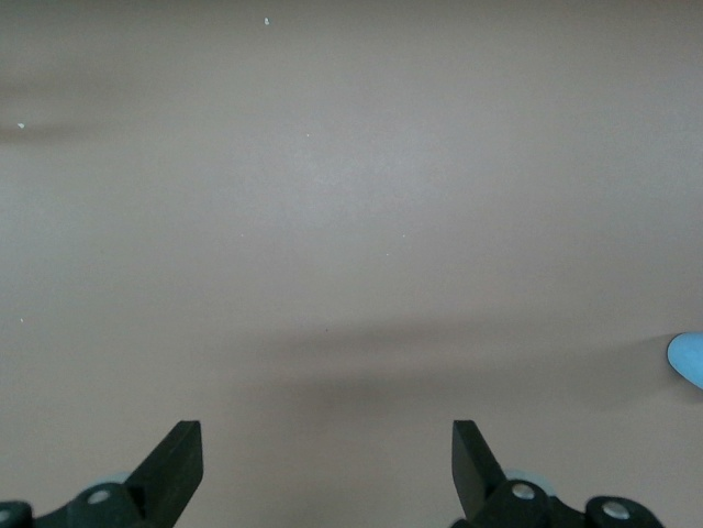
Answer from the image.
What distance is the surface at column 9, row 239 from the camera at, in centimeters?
54.5 cm or so.
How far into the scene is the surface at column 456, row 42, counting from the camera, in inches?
Maybe 20.5 in.
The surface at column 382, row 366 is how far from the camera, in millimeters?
It's 556 mm away.
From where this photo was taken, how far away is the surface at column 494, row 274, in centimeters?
Looks like 54.5 cm.
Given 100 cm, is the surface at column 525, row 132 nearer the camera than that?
yes
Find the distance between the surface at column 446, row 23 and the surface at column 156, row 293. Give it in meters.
About 0.498 m.
